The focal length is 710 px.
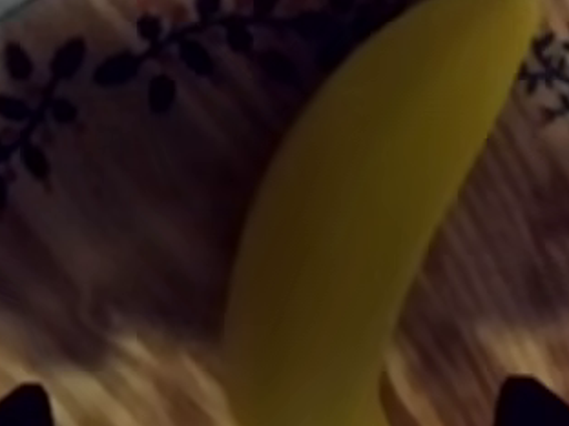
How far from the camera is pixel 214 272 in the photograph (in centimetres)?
15.2

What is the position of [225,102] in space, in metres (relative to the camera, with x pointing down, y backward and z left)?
(-0.021, -0.133, 0.011)

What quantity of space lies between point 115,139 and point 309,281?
47 mm

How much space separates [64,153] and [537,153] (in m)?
0.098

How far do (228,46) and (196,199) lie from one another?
3.2cm

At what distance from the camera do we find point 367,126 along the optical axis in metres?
0.113

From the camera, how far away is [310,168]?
0.117 meters

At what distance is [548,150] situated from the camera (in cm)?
14.5

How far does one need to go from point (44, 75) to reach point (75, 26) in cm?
1.1

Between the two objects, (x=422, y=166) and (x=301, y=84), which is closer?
(x=422, y=166)

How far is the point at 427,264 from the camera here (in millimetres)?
159

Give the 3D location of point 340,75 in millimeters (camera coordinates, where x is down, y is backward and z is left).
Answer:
(-23, -118, -9)

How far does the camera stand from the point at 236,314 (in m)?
0.131

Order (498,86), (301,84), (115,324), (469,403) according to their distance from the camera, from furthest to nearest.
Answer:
(469,403), (115,324), (301,84), (498,86)

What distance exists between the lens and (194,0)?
0.404 ft

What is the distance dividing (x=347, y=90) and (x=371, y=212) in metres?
0.021

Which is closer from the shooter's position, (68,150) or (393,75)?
(393,75)

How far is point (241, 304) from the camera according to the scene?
129 millimetres

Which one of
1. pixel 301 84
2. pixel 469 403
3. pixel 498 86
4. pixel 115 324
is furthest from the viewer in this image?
pixel 469 403

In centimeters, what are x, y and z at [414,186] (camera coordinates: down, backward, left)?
(-0.4, -11.3, -2.1)

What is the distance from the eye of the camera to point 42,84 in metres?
0.126

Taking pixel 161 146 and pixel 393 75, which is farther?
pixel 161 146
